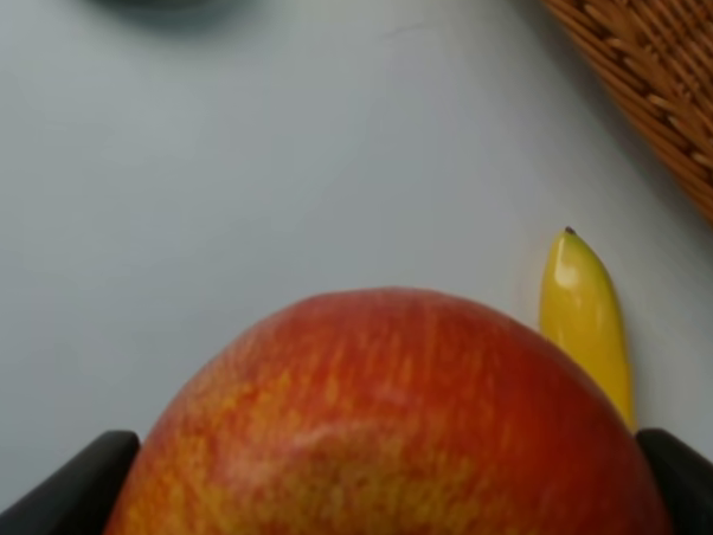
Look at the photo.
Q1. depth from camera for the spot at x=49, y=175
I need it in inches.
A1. 12.3 in

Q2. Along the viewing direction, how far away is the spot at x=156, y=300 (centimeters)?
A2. 31.5 cm

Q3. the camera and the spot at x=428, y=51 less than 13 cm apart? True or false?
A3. False

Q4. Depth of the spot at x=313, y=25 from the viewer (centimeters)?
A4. 31.0 cm

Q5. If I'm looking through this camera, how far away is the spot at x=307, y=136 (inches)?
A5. 12.3 in

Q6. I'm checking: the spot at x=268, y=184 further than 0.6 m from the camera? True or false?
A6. False

